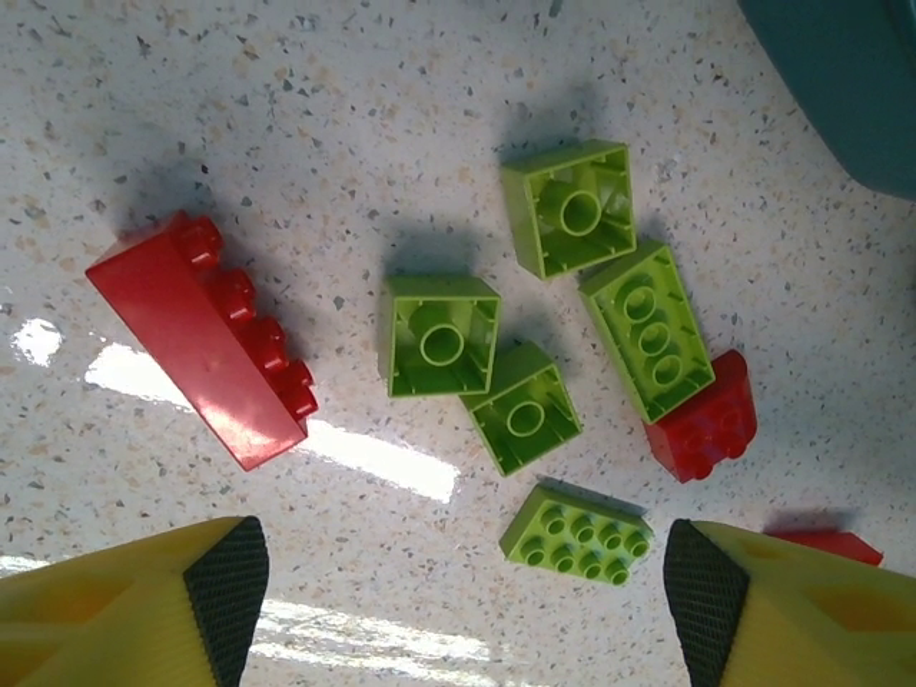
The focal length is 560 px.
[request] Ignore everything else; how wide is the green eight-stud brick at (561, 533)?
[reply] 3.1 centimetres
